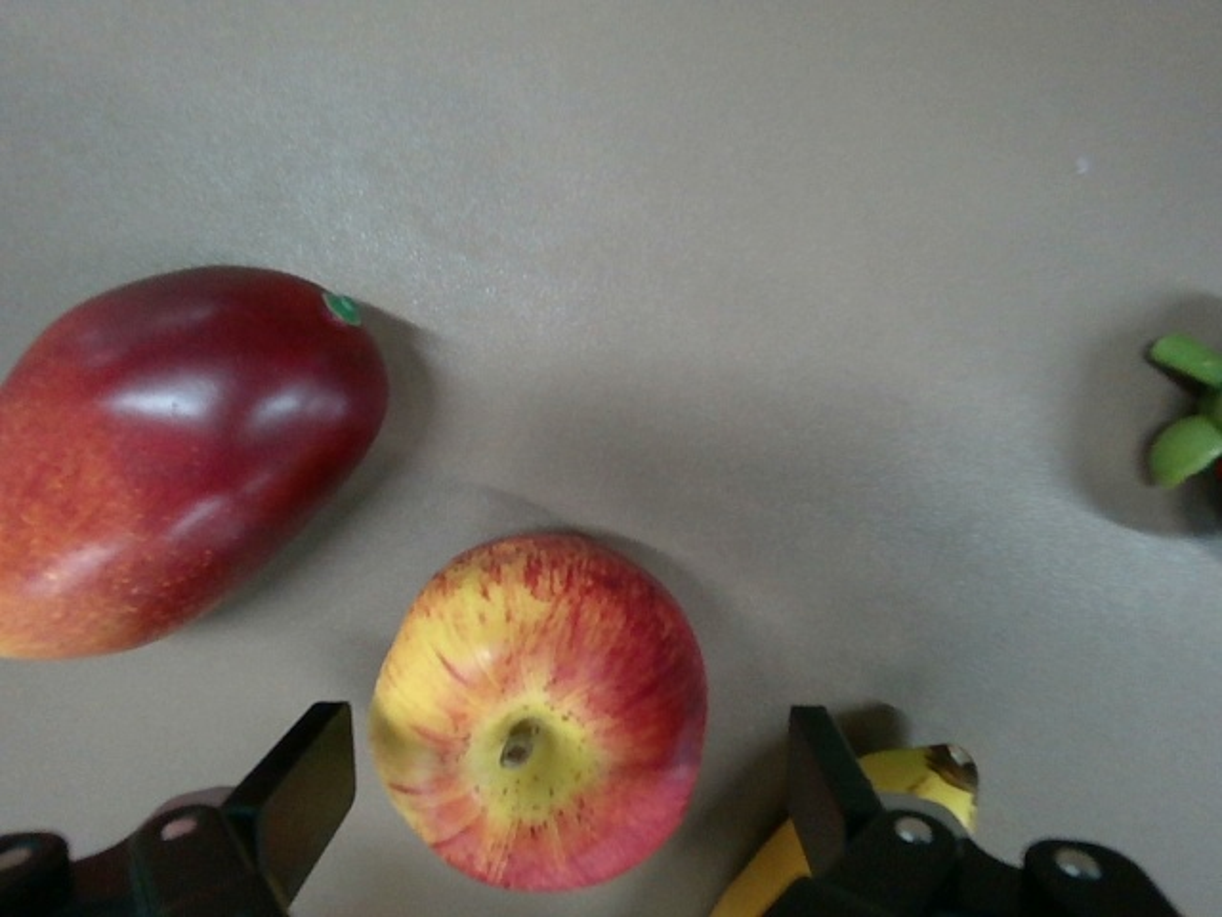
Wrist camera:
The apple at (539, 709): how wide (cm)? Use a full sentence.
The apple at (539, 709) has a width of 6.7 centimetres.
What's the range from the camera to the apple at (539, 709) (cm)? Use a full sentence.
Looking through the camera, the apple at (539, 709) is about 14.5 centimetres away.
